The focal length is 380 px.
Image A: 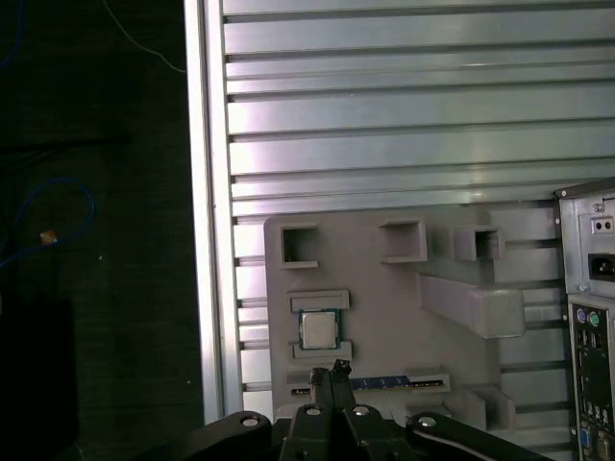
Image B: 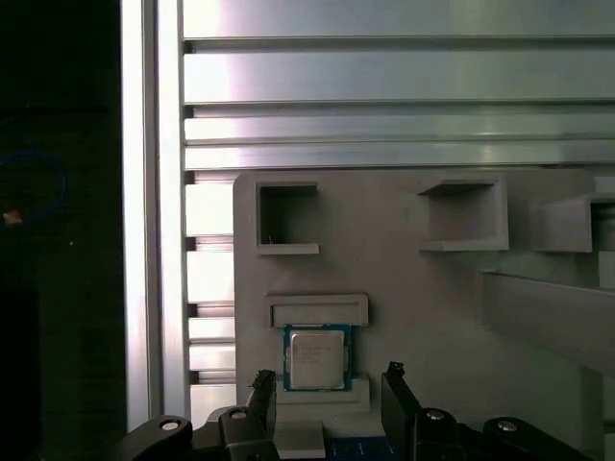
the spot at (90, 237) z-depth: 42 inches
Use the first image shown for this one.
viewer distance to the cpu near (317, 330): 14 inches
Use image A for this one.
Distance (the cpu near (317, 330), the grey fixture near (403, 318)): 3 inches
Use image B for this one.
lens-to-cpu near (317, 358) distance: 8 inches
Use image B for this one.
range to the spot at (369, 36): 9 inches
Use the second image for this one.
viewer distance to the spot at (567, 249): 8 inches
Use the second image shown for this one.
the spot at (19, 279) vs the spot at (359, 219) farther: the spot at (19, 279)
